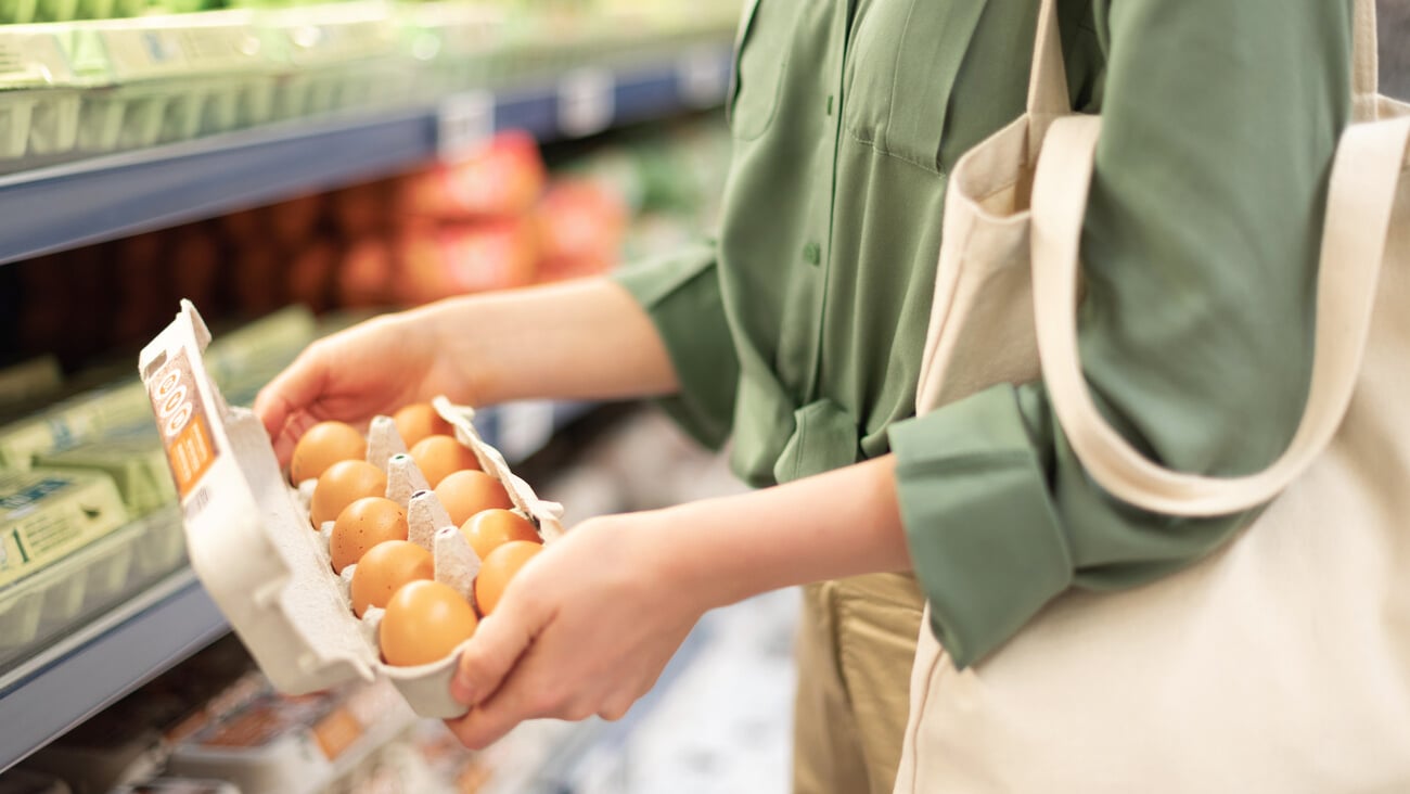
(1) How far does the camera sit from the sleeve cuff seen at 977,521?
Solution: The sleeve cuff seen at 977,521 sits about 69.6 cm away.
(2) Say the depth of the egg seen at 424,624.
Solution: It's about 71.3 cm away.
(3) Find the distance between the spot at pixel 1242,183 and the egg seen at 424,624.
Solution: I get 42.6 cm.
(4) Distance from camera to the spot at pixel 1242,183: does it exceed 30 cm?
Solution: Yes.
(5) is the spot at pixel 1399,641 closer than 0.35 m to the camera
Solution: No.
